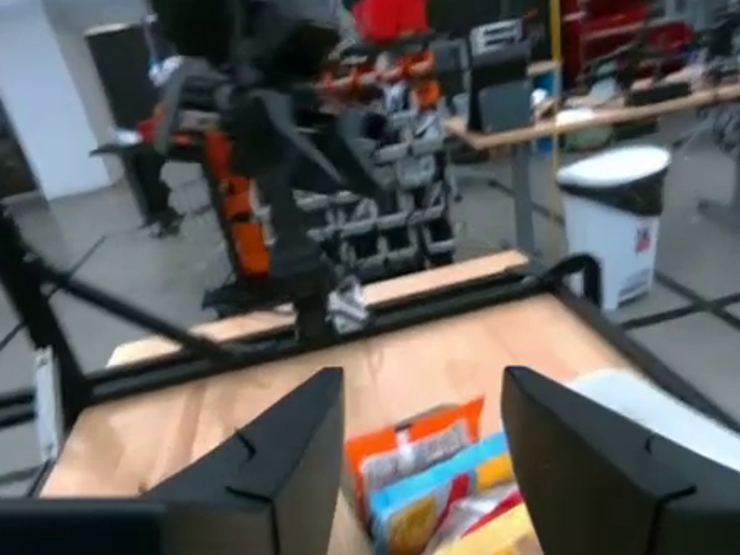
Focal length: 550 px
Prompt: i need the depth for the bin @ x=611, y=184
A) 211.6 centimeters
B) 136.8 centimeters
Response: A

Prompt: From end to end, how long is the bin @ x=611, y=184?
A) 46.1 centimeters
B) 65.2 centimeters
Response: B

